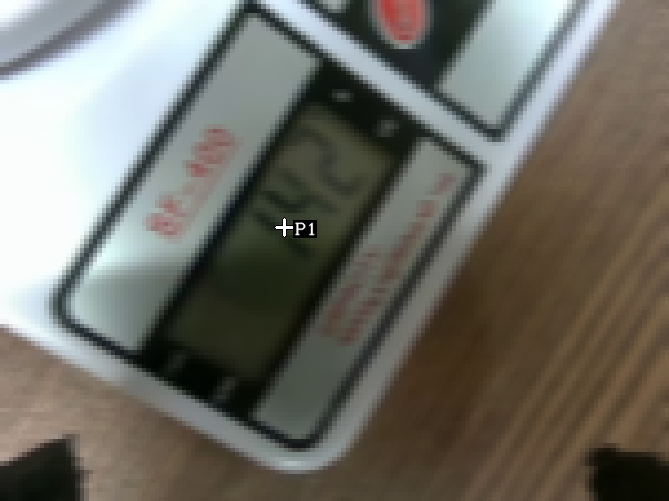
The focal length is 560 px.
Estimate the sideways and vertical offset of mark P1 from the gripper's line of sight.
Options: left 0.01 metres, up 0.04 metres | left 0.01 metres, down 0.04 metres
left 0.01 metres, up 0.04 metres
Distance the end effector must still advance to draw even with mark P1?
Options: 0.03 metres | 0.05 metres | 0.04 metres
0.03 metres
